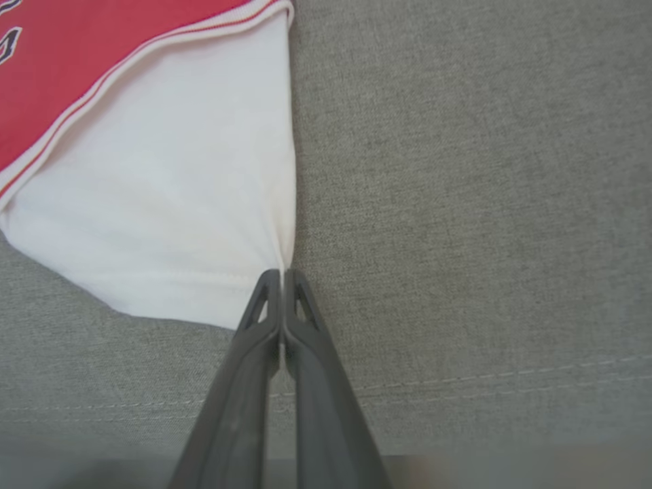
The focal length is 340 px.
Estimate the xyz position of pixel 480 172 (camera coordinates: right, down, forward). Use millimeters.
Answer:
(52, -24, 118)

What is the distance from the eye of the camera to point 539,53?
12.2 cm

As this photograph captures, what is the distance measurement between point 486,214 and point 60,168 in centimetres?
16.6

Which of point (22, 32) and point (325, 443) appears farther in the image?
point (22, 32)

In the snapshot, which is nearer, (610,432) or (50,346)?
(610,432)

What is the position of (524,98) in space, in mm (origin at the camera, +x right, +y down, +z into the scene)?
(68, -50, 120)

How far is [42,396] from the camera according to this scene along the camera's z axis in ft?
0.438

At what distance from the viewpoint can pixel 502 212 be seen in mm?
116

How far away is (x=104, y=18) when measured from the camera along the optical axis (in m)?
0.139

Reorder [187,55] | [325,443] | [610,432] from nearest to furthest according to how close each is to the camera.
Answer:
[325,443], [610,432], [187,55]

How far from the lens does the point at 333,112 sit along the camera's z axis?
0.417 ft

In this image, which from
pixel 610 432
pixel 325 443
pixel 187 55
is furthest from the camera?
pixel 187 55

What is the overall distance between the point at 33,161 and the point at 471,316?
180 millimetres

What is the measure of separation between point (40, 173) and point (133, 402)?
0.104 metres

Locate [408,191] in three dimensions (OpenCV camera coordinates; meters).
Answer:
(0.028, -0.019, 0.120)

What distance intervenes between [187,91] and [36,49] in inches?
3.68

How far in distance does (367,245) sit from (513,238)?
47 millimetres

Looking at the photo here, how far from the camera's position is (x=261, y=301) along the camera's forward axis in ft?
0.290

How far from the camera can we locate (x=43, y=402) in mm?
133

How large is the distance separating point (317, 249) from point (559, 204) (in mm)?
80

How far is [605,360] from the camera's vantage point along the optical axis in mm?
112

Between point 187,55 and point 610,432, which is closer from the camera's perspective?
point 610,432

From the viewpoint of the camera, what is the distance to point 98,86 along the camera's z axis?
0.128m
